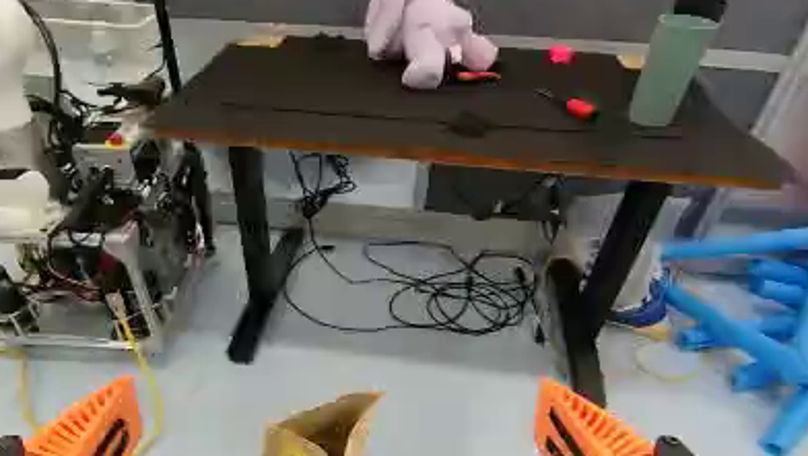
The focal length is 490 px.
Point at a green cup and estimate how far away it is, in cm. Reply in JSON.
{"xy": [670, 67], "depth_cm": 81.4}
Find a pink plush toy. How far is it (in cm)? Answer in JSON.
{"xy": [427, 23], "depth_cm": 99.4}
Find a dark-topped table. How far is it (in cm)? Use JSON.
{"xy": [258, 106], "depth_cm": 94.7}
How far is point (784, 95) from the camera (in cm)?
122.6
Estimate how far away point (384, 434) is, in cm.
113.2
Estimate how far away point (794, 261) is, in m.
1.408
